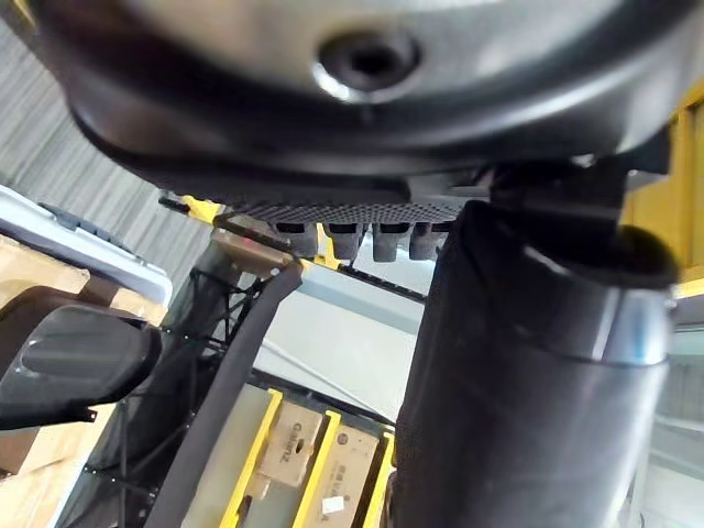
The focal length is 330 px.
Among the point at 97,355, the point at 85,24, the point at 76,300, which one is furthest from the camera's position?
the point at 97,355

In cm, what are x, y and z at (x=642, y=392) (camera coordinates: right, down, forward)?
(3.7, 1.4, 4.4)

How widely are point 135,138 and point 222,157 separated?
0.49 inches

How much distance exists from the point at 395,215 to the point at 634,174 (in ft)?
0.15

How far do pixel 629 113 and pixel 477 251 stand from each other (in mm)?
24

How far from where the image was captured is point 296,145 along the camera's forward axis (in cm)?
4.5

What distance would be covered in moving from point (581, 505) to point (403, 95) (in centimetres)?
6.3

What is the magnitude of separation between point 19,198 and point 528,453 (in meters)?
0.49

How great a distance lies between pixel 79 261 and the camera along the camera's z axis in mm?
414

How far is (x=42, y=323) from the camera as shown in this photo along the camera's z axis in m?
0.35

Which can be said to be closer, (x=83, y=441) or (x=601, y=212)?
(x=601, y=212)

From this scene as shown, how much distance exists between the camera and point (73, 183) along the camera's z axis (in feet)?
3.08

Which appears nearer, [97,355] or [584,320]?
[584,320]

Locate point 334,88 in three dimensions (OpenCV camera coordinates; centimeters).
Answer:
(-0.4, -2.4, 4.1)

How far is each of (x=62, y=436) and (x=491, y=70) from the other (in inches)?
25.54

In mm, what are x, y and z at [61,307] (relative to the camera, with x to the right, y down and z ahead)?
(-332, 26, 362)

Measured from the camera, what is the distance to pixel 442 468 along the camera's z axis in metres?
0.06

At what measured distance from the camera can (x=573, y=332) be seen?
4.3cm

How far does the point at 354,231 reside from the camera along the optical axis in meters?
0.11

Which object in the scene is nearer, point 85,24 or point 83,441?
point 85,24

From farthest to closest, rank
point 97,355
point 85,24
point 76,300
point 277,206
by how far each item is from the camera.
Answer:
1. point 97,355
2. point 76,300
3. point 277,206
4. point 85,24

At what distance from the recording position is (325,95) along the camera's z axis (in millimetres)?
41

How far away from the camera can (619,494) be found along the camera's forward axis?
4.9 centimetres
